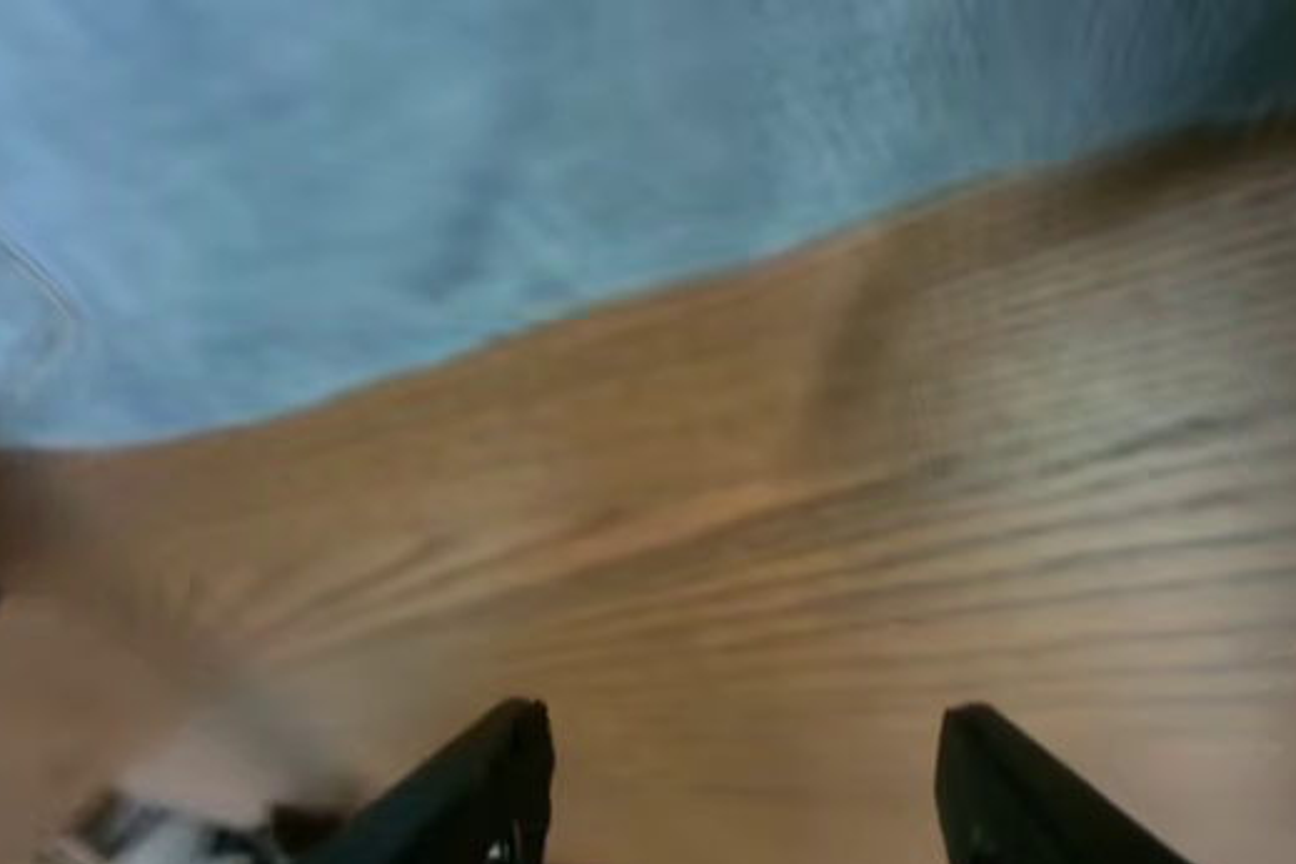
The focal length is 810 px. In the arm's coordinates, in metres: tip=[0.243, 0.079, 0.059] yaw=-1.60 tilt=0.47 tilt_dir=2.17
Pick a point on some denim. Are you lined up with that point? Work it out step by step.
Denim: pixel (290, 191)
Going straight down, the gripper lands at: (897, 402)
Gap right in the picture ≈ -0.139 m
Gap up in the picture ≈ 0.017 m
Picture right, in the arm's axes = (cos(yaw), sin(yaw)) = (cos(-1.60), sin(-1.60)) = (-0.029, -1.000)
Picture up, in the arm's axes = (-sin(yaw), cos(yaw)) = (1.000, -0.029)
Move = gap right · picture right + gap up · picture up = -0.139 · (-0.029, -1.000) + 0.017 · (1.000, -0.029) = (0.021, 0.139) m
New position = tip + move = (0.243, 0.079) + (0.021, 0.139) = (0.264, 0.218) m
Length of the move = √(0.021² + 0.139²) = 0.141 m
Lined up (within 0.02 m)? 0.141 ≥ 0.02, so no
